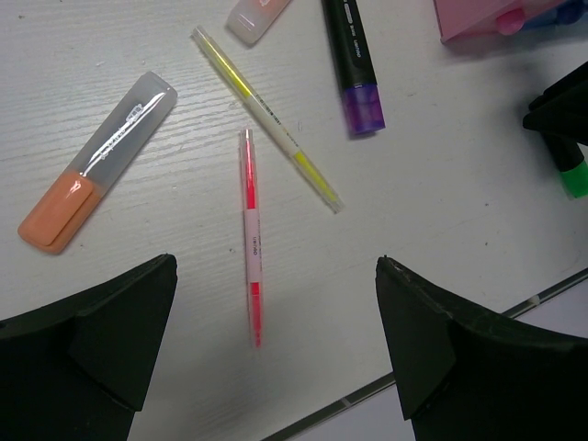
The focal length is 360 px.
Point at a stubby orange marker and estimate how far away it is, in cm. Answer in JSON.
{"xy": [96, 175], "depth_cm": 19.9}
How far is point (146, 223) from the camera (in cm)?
22.0
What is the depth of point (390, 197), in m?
0.281
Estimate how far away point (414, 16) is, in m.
0.287
